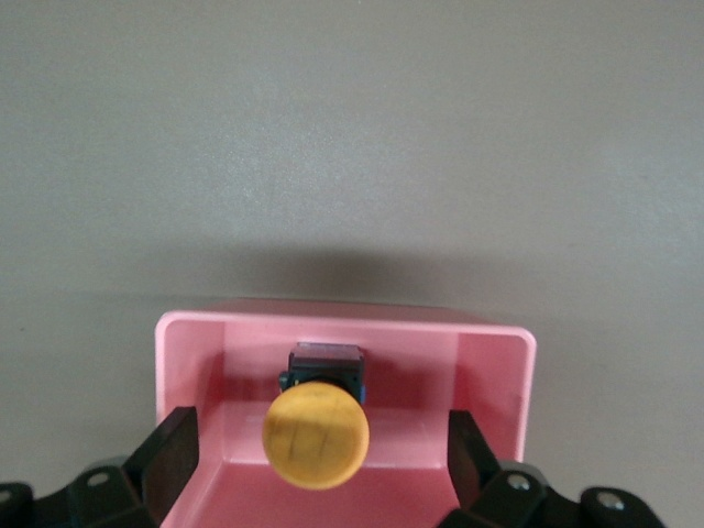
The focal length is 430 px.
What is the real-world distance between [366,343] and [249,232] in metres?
0.086

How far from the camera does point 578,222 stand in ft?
0.763

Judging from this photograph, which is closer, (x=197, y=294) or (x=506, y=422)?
(x=506, y=422)

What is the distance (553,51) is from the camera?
0.222 metres

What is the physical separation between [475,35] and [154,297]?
21.6 centimetres

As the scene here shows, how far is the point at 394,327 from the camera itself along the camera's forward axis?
0.532 feet

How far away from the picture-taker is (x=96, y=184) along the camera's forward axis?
0.214m

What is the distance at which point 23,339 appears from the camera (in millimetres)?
220

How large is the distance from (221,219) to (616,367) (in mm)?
236

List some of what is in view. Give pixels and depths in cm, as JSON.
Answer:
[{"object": "pink bin", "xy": [182, 352], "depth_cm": 17.0}]

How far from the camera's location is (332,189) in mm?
222

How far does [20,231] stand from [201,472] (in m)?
0.152

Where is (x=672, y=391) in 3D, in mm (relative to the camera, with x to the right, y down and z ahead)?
(186, 73, 247)

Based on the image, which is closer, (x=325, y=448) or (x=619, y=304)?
(x=325, y=448)

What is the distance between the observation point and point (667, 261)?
238mm

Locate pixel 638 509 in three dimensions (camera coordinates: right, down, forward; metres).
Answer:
(0.063, 0.054, 0.094)

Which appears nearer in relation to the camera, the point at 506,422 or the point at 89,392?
the point at 506,422

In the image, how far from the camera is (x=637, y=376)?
244 millimetres
